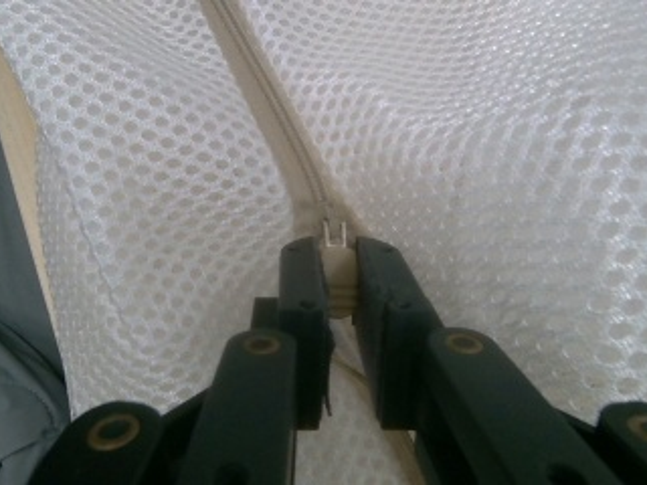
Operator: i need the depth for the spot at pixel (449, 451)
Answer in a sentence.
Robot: Seen from the camera, the spot at pixel (449, 451) lies at a depth of 6.4 cm.
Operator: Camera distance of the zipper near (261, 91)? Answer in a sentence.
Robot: The range from the camera to the zipper near (261, 91) is 11.1 cm.
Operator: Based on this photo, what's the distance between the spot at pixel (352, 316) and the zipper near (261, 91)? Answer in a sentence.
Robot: The distance from the spot at pixel (352, 316) to the zipper near (261, 91) is 6.0 cm.
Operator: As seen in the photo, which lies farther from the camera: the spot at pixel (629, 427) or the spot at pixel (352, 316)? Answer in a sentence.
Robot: As for the spot at pixel (629, 427) and the spot at pixel (352, 316), the farther away is the spot at pixel (352, 316).
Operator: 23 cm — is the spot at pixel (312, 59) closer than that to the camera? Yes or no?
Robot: Yes
